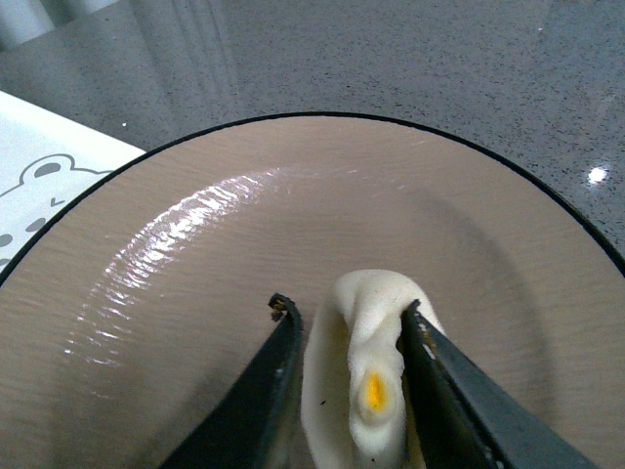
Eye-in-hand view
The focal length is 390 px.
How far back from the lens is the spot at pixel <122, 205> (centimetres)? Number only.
17.2
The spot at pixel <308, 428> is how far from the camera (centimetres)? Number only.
9.2
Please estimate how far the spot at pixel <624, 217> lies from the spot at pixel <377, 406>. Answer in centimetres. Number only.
20.5
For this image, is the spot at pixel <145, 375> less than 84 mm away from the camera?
no
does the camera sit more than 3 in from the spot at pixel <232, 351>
yes
